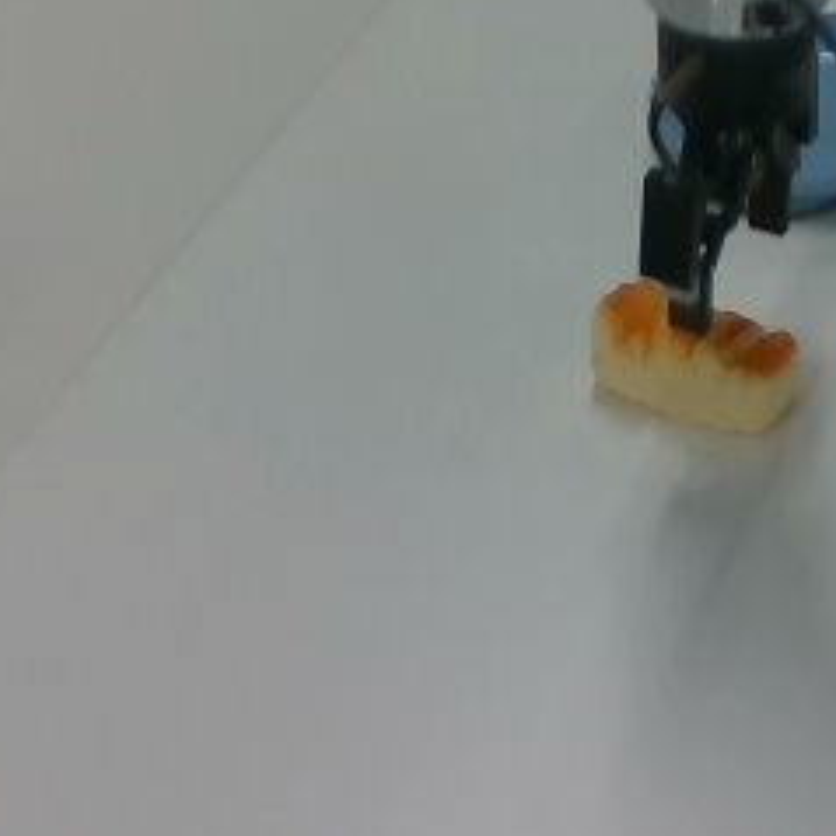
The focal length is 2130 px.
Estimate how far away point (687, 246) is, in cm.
99.2
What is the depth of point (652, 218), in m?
0.995
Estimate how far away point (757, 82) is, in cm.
97.2
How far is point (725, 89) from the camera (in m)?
0.974
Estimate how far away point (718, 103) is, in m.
0.980
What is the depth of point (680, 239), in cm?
99.2
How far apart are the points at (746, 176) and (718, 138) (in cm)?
3.0
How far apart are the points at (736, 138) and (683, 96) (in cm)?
3.7
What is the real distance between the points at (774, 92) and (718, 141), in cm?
3.6
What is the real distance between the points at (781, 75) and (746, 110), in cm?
2.3
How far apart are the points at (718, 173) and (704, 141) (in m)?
0.017
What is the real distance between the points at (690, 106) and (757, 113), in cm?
3.1
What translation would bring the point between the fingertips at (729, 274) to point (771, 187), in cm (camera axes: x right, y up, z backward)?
2.3, 4.5, -1.0
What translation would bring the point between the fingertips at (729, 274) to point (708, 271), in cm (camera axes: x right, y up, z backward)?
-1.7, 0.2, 6.7
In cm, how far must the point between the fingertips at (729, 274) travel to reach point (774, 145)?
8.0
